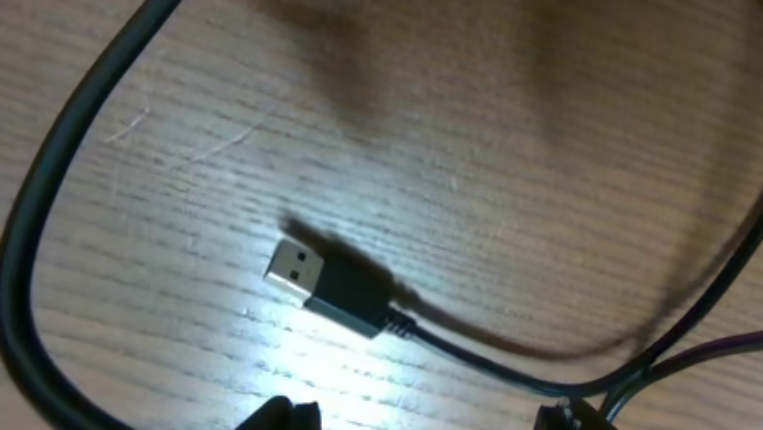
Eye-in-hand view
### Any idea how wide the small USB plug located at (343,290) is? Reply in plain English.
It's about 1.8 cm across.

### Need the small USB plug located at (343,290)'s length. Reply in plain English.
3.4 cm end to end.

